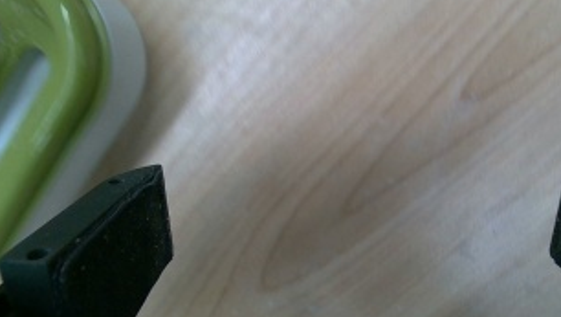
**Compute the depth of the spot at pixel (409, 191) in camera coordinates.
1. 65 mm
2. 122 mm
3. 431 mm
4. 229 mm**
2

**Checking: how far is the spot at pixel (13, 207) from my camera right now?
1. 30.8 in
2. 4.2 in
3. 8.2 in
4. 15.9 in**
2

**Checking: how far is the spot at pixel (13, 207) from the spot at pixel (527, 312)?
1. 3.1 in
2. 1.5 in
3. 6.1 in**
3

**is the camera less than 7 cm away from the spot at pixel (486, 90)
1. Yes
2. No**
2

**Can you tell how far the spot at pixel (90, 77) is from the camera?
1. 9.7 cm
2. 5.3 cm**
1

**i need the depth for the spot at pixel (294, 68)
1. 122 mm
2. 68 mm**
1

